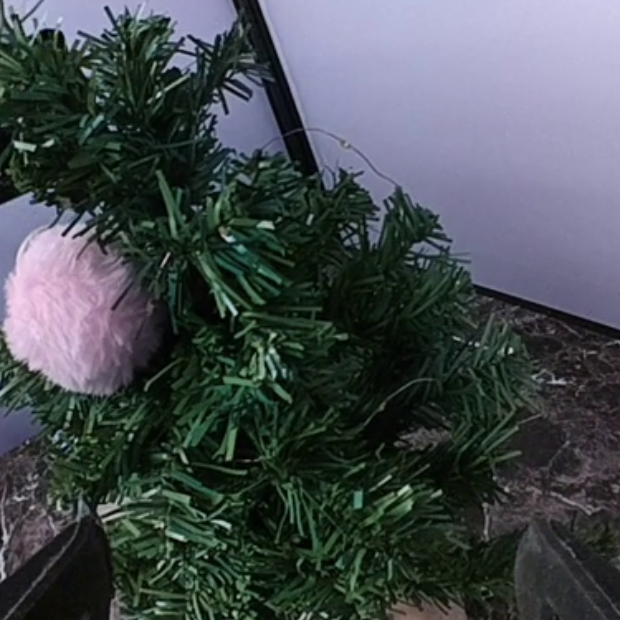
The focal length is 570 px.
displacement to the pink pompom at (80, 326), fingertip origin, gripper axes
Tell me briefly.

Estimate: 7.1 cm left, 0.3 cm up and 7.6 cm forward.

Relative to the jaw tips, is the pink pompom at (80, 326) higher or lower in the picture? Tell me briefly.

The pink pompom at (80, 326) is higher in the picture.

